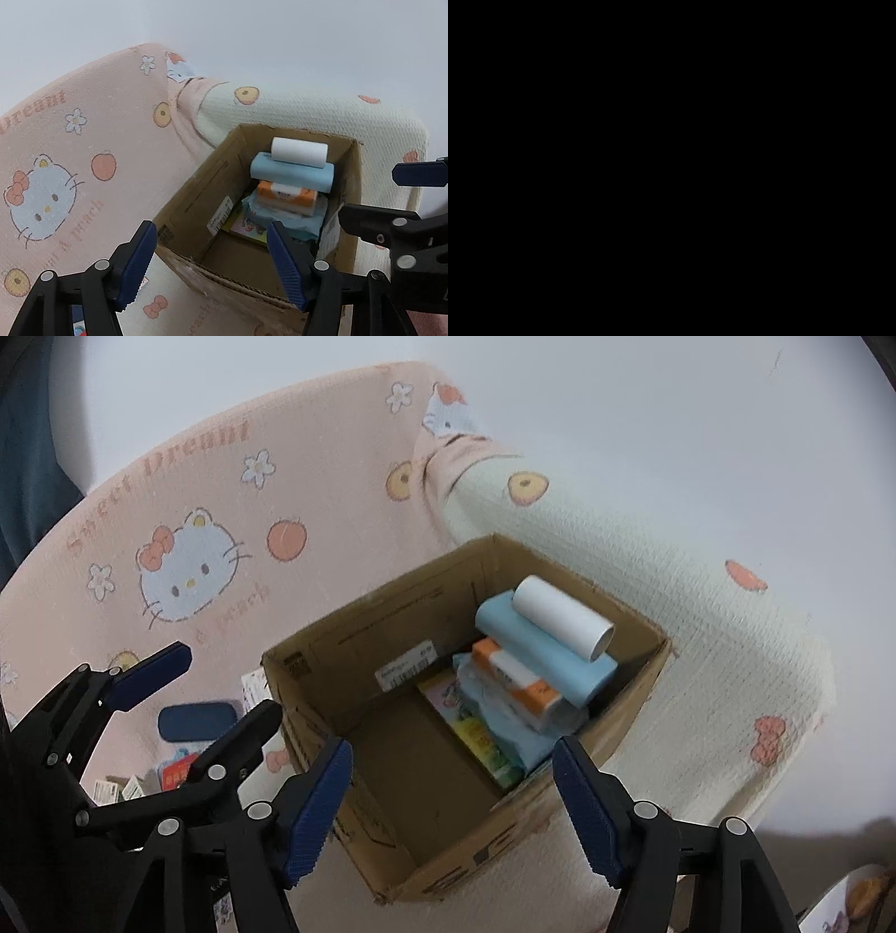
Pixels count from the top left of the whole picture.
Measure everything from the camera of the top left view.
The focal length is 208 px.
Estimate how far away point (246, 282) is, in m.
0.31
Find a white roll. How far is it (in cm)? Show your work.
Position in the image: (300, 152)
Edges: (297, 163), (301, 139)
Size in the image = √((301 − 297)² + (163 − 139)²) = 24 px
True size ≈ 4.1 cm
Distance = focal length × true size ÷ size in the image = 208 × 4.1 ÷ 24 = 35.5 cm
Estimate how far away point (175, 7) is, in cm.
42.1
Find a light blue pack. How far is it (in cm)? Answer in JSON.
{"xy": [290, 176], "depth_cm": 33.5}
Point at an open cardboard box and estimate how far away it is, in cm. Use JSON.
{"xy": [186, 213], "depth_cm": 29.5}
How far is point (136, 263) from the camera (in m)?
0.08
